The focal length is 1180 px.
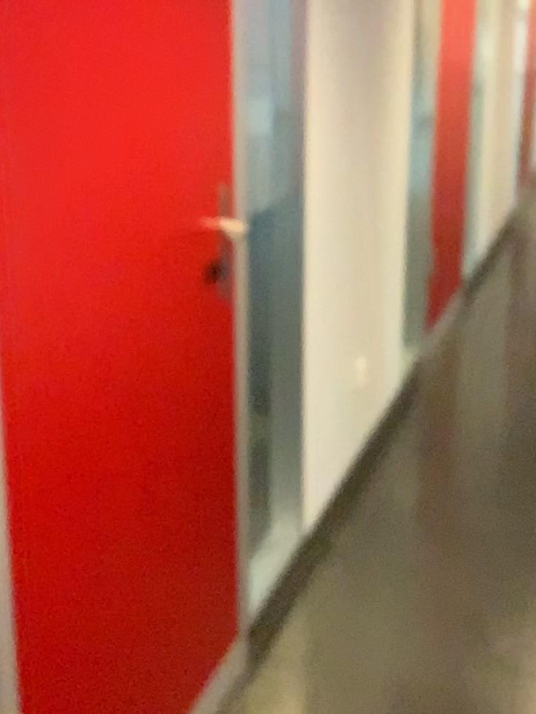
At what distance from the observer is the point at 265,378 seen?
2891mm

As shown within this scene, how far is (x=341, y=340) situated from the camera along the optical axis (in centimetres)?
341

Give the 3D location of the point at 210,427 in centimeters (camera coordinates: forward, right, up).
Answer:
(235, -11, -14)

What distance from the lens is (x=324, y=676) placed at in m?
2.66

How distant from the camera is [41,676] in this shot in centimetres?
171

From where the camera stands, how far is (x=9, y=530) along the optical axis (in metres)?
1.59

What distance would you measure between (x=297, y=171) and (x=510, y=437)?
1394 millimetres

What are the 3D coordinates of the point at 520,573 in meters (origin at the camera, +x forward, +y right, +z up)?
(3.09, 0.66, -0.57)

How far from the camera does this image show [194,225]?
2157mm

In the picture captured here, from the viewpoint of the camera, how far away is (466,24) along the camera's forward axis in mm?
4872

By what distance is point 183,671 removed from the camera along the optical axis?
2310mm

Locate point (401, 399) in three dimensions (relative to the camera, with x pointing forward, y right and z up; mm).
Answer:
(4118, 465, -149)

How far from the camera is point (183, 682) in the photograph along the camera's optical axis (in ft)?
7.58
